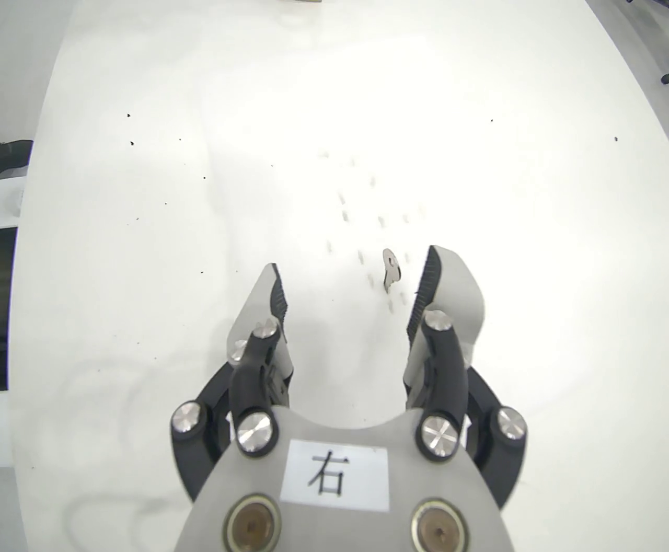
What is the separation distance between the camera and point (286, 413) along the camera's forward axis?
6.3 centimetres

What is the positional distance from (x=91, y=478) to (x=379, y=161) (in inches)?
10.56

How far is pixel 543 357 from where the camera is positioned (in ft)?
0.50

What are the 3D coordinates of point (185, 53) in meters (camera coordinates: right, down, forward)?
(-0.128, -0.176, 0.197)

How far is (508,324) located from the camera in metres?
0.16

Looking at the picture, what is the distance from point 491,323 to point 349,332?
0.295ft

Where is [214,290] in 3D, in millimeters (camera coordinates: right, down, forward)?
(-75, 17, 152)

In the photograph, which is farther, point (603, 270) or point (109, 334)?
point (603, 270)

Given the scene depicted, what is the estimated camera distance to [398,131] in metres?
0.19

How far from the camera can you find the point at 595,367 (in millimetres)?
153

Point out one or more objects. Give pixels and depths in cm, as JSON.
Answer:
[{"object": "key", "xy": [392, 268], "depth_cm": 16.1}]

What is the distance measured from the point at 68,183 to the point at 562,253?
358 mm

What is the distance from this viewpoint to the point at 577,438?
5.58 inches

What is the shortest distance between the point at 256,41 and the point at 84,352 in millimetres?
266

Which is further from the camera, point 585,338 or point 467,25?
point 467,25

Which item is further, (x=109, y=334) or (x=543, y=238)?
(x=543, y=238)

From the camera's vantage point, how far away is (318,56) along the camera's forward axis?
0.663 feet

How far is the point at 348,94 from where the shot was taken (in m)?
0.19
